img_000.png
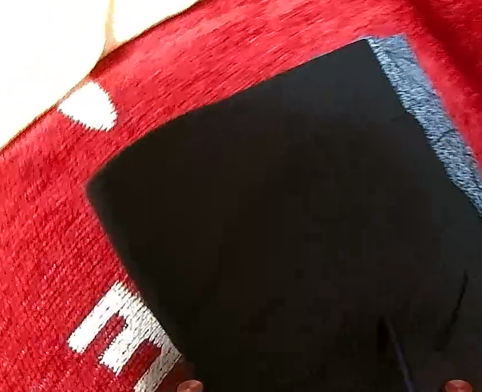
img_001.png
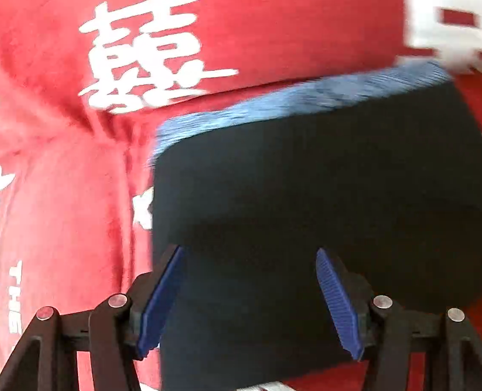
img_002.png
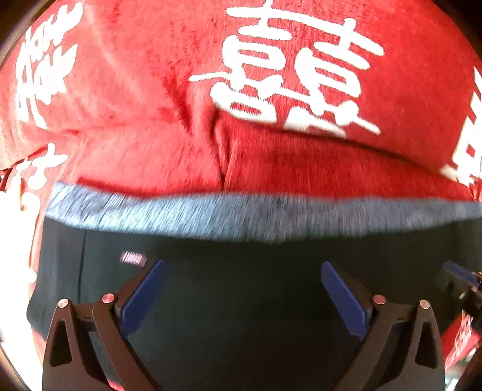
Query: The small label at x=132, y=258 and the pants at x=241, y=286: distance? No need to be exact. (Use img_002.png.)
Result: The actual distance between the small label at x=132, y=258 and the pants at x=241, y=286 is close to 83 mm.
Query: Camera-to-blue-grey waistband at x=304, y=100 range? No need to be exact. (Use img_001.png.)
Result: Seen from the camera, the blue-grey waistband at x=304, y=100 lies at a depth of 195 mm.
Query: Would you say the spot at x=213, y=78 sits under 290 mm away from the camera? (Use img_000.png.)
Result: yep
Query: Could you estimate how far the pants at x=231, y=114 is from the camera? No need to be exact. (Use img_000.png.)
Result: The pants at x=231, y=114 have a depth from the camera of 127 mm.
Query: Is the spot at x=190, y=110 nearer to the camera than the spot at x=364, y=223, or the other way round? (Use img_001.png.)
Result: Of the spot at x=364, y=223 and the spot at x=190, y=110, the one in front from the camera's view is the spot at x=364, y=223.
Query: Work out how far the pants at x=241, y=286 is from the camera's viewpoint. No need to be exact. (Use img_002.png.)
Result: The depth of the pants at x=241, y=286 is 115 mm.
